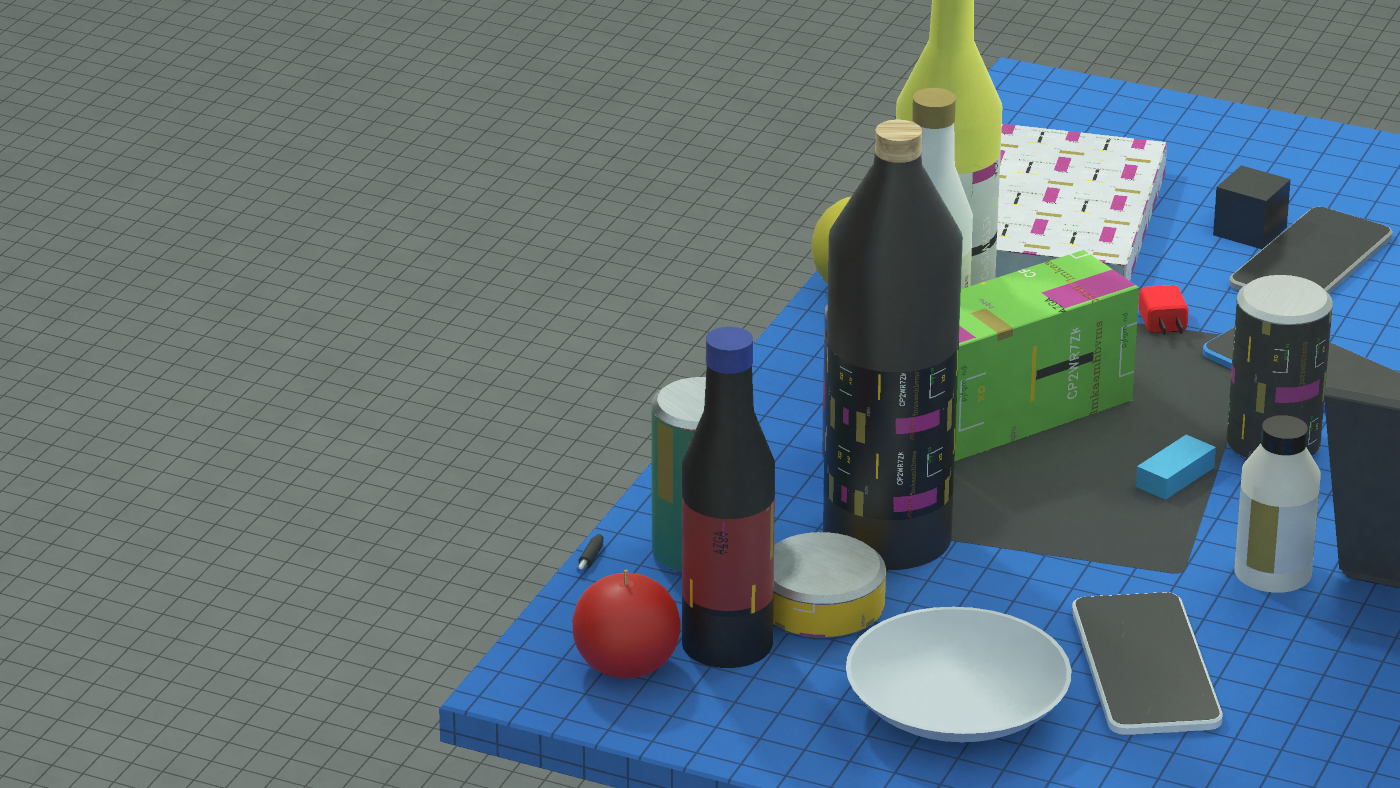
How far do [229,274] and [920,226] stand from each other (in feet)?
6.148

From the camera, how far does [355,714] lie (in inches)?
155.48

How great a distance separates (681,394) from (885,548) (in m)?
0.175

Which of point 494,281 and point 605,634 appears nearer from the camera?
point 605,634

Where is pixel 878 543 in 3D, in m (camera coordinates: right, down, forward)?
(0.120, 0.101, 2.984)

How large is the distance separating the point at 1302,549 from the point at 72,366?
184.0cm

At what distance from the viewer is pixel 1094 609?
293.9 cm

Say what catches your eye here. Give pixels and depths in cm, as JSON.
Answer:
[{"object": "phone", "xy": [1146, 664], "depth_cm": 288.4}]

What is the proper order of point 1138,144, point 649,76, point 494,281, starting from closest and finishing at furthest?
point 1138,144, point 494,281, point 649,76

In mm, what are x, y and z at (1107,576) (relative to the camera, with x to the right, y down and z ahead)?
(275, 123, 2989)

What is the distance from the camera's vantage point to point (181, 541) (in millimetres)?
4194

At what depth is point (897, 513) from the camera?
297.1 cm

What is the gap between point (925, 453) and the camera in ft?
9.691

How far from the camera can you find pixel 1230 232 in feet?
11.128

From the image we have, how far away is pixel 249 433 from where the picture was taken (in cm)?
436.4

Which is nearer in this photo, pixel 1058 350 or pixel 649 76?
pixel 1058 350

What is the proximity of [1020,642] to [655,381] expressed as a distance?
5.239 ft

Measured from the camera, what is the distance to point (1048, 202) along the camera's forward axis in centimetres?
338.9
